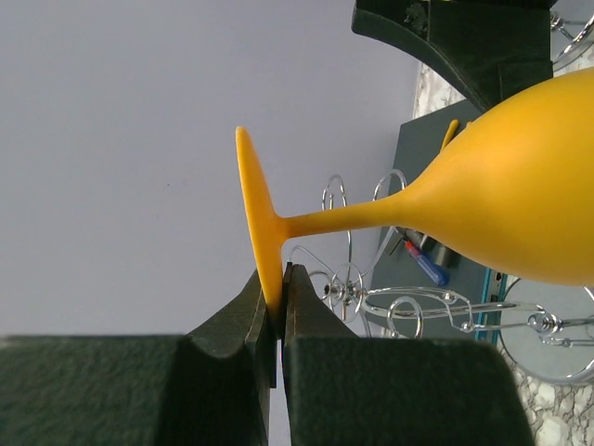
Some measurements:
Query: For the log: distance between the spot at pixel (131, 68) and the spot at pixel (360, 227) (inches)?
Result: Approximately 26.2 in
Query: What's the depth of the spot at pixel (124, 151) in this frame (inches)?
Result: Approximately 25.0 in
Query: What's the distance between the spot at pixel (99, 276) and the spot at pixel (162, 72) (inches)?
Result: Approximately 15.0 in
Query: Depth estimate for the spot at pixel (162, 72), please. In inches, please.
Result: Approximately 26.1 in
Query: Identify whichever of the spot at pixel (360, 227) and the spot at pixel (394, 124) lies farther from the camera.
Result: The spot at pixel (394, 124)
